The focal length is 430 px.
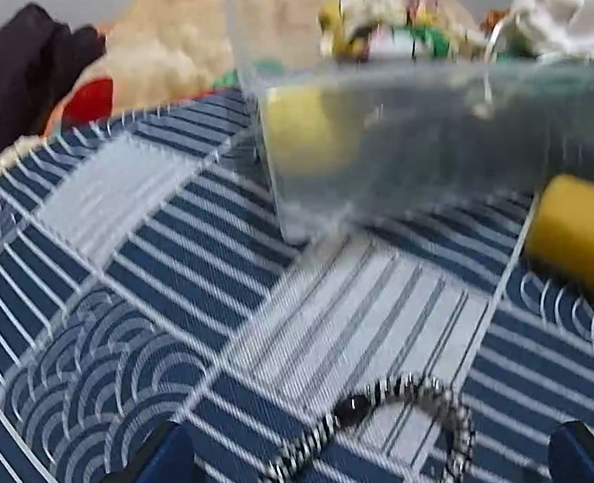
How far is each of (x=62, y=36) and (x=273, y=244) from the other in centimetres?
58.9

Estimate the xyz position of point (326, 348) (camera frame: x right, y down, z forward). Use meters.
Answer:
(0.010, 0.036, 0.144)

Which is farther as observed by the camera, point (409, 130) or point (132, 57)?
point (132, 57)

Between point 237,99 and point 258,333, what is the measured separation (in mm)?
162

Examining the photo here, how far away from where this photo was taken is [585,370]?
0.13m

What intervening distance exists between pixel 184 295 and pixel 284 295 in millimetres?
39

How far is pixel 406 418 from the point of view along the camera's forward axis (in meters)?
0.12

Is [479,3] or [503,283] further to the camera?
[479,3]

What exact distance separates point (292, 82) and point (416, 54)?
5.0cm

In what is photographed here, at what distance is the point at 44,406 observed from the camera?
0.14 meters

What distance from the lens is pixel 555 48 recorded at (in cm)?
15.3

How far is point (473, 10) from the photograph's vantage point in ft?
0.87

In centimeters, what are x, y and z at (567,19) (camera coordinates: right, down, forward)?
(12.4, -11.6, 16.1)

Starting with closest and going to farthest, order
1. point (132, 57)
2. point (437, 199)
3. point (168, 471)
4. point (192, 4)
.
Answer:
point (168, 471) < point (437, 199) < point (132, 57) < point (192, 4)

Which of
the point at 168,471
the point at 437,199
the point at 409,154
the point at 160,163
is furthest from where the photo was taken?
the point at 160,163

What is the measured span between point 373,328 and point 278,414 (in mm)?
45

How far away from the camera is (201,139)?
22.9 centimetres

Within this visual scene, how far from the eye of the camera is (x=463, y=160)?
0.16m

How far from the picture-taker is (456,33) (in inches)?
6.09

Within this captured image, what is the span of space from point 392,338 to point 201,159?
0.435 feet

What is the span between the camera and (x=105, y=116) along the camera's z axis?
1.664 feet

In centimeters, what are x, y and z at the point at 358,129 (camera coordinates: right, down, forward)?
(1.9, -3.7, 13.8)
